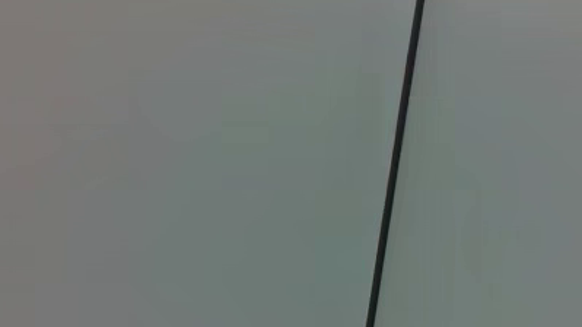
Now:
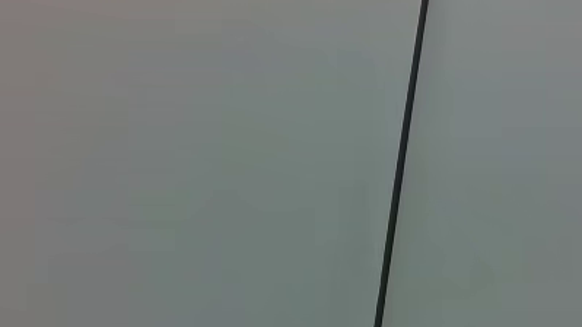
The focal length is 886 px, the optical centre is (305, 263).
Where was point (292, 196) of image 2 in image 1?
[292, 52]
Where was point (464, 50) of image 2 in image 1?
out of view
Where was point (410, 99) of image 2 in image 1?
out of view
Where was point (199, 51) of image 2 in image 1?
out of view
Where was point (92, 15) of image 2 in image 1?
out of view
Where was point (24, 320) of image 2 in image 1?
out of view
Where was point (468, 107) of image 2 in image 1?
out of view
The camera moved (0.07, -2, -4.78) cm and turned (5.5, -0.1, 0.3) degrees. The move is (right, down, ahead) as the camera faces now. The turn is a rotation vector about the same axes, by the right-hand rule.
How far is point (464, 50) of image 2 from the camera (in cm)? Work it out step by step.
In image 1: out of view, so can't triangulate
Depth ≈ 44.4 cm
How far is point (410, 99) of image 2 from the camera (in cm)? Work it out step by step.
In image 1: out of view, so can't triangulate
Depth ≈ 44.3 cm
